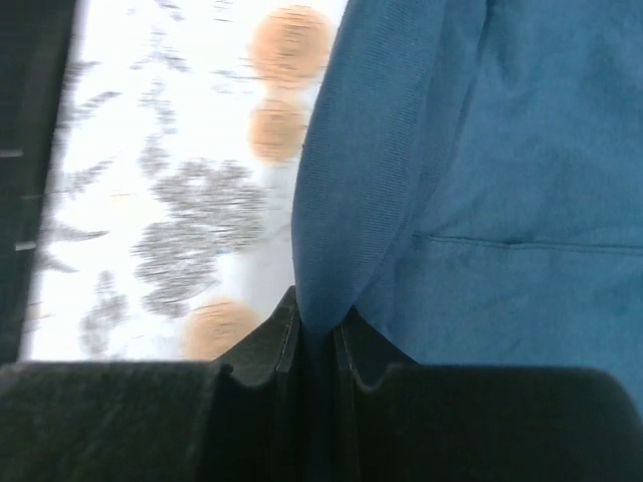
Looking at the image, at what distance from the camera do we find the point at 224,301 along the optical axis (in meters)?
0.193

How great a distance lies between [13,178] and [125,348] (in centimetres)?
11.3

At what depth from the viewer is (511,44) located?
163 mm

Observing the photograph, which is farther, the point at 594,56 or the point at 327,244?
the point at 594,56

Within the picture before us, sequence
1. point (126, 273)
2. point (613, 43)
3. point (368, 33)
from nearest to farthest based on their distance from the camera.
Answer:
point (368, 33), point (613, 43), point (126, 273)

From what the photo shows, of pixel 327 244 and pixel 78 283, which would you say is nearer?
pixel 327 244

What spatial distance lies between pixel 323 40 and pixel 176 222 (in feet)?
0.370

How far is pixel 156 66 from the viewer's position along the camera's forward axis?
7.80 inches

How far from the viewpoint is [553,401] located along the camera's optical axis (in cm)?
3.2

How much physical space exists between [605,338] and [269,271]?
14.9cm

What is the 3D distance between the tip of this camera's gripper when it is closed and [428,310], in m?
0.051

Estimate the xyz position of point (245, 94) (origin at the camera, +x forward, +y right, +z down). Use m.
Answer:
(0.191, -0.037, -0.073)

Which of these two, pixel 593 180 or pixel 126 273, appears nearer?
pixel 593 180

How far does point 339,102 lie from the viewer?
0.113 m

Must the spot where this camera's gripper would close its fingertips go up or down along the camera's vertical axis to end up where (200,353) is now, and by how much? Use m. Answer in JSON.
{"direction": "down", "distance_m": 0.035}

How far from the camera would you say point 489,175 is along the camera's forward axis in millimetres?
165

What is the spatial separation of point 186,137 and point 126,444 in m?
0.187

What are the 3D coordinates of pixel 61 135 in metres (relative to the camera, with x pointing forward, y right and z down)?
(0.207, -0.138, -0.058)

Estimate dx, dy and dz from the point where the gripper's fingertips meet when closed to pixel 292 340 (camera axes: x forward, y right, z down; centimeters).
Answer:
(-5.7, -0.5, 0.3)

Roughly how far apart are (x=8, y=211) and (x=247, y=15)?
0.166 m

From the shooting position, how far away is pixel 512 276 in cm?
16.6

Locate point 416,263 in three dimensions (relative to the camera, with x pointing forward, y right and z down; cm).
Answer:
(16.7, 4.0, 0.8)

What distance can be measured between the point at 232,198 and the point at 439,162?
0.097 metres

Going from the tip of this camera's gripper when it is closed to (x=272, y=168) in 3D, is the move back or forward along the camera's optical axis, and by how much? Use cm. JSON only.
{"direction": "forward", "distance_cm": 4.0}

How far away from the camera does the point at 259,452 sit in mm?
58

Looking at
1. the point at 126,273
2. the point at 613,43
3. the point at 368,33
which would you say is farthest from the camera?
the point at 126,273

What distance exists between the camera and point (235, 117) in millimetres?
192
